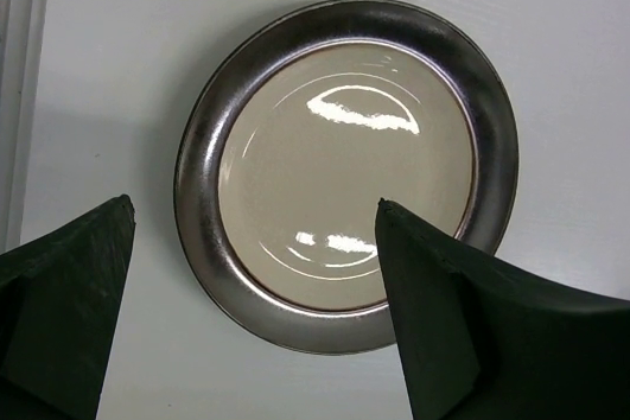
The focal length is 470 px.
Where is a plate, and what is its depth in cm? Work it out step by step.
Location: (357, 102)
Opposite edges: (208, 291), (478, 49)
Span in pixels = √((478 - 208)² + (291 - 49)²) = 363 px
Actual span ≈ 22.0 cm
Depth = focal length × actual span / span in pixels = 470 × 22.0 / 363 = 28.5 cm
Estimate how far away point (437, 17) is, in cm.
27.4
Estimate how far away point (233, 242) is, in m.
0.282
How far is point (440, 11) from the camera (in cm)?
30.5
